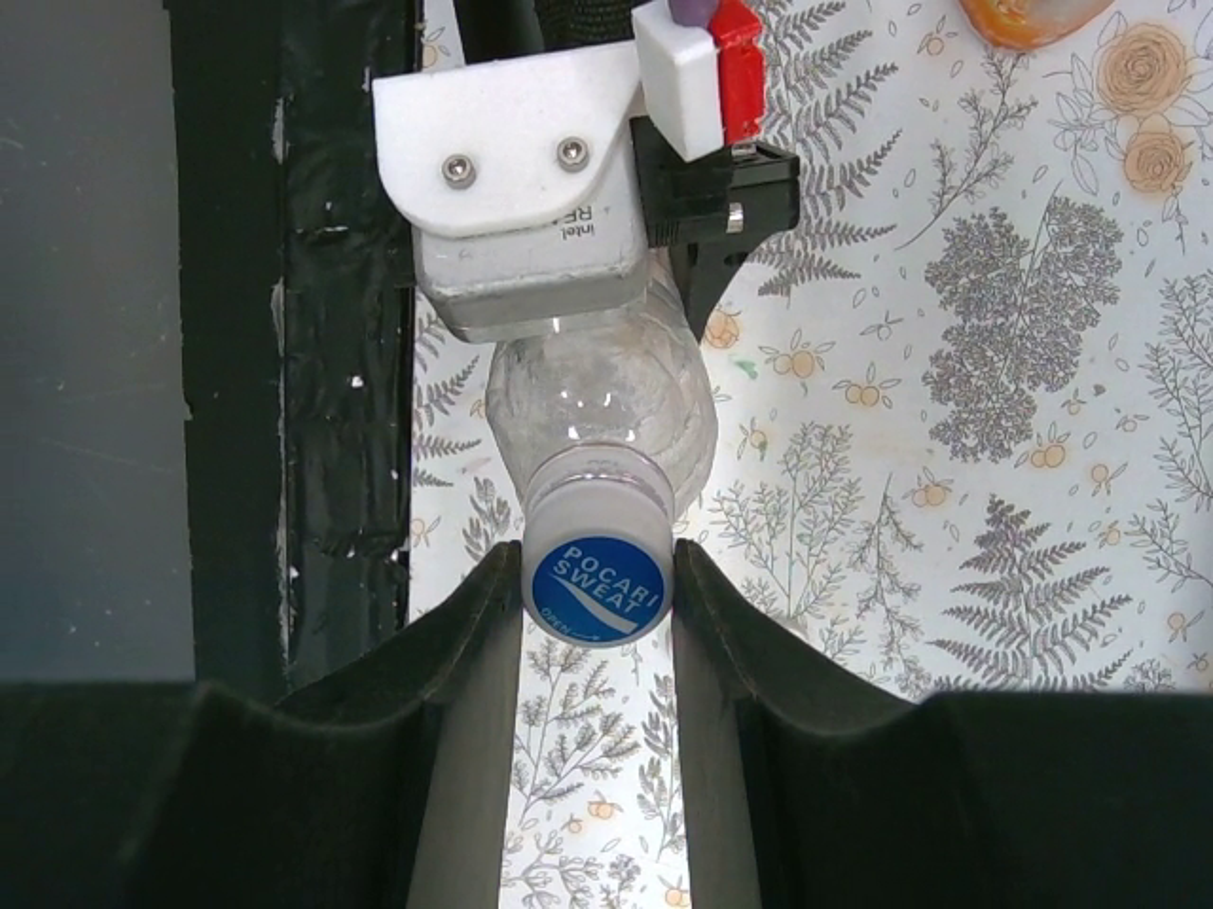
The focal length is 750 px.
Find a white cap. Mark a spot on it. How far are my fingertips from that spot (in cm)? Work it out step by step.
Where the fingertips would meet: at (600, 558), depth ≈ 14.9 cm
White cap: at (599, 500), depth ≈ 13.9 cm
Forward = object depth − fingertip depth = 13.9 − 14.9 = -1.0 cm
Right of the fingertips ≈ 0.0 cm
Down from the fingertips ≈ -1.2 cm
Distance = √(forward² + right² + down²) = √((-1.0)² + 0.0² + (-1.2)²) = 1.6 cm
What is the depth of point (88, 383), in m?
0.401
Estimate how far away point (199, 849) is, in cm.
3.3
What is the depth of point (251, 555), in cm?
40.8
